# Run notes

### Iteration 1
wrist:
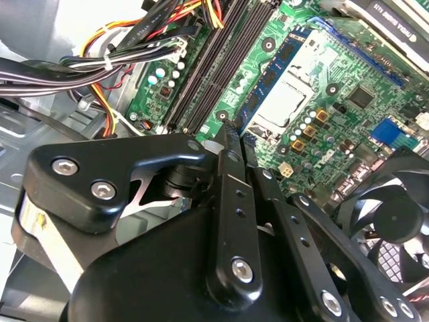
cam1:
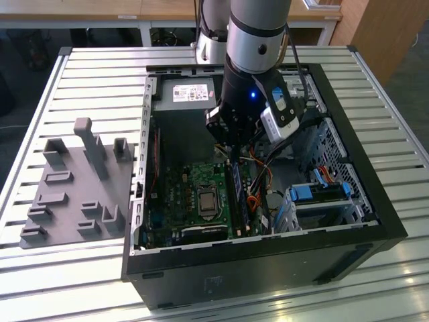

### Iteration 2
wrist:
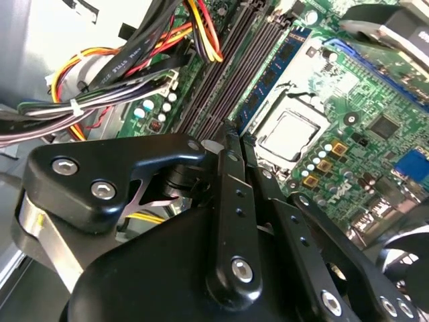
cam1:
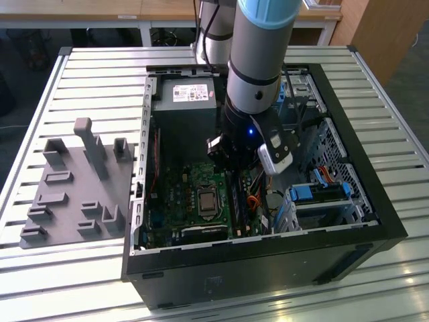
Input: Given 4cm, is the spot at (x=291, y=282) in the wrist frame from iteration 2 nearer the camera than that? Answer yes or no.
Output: No.
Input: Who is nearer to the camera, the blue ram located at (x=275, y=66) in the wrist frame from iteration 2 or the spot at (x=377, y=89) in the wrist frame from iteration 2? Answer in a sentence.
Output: Between the blue ram located at (x=275, y=66) in the wrist frame from iteration 2 and the spot at (x=377, y=89) in the wrist frame from iteration 2, the one that comes first in depth is the blue ram located at (x=275, y=66) in the wrist frame from iteration 2.
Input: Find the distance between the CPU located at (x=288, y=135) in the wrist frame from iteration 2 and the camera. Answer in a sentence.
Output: The depth of the CPU located at (x=288, y=135) in the wrist frame from iteration 2 is 21.0cm.
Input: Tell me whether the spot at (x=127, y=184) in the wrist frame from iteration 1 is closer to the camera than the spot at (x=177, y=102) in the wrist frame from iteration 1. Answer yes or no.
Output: Yes.
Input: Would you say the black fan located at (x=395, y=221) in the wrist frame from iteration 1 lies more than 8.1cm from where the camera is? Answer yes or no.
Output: Yes.
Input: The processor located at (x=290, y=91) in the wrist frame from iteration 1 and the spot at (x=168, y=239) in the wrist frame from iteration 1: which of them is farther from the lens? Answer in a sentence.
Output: Measured from the camera, the farther of the processor located at (x=290, y=91) in the wrist frame from iteration 1 and the spot at (x=168, y=239) in the wrist frame from iteration 1 is the processor located at (x=290, y=91) in the wrist frame from iteration 1.
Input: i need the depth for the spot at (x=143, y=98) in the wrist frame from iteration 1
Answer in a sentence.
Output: The estimated depth of the spot at (x=143, y=98) in the wrist frame from iteration 1 from the camera is 24.6cm.
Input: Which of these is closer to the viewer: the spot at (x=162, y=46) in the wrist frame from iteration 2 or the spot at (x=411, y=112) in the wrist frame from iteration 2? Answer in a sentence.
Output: Of the spot at (x=162, y=46) in the wrist frame from iteration 2 and the spot at (x=411, y=112) in the wrist frame from iteration 2, the shallower in depth is the spot at (x=162, y=46) in the wrist frame from iteration 2.
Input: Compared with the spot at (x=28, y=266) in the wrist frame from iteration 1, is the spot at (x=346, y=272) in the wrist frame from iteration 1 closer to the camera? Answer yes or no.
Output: Yes.
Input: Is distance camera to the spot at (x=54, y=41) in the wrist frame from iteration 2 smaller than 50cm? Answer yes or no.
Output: Yes.
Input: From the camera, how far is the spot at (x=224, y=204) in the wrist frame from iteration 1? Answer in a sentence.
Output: Measured from the camera, the spot at (x=224, y=204) in the wrist frame from iteration 1 is 8.3cm away.
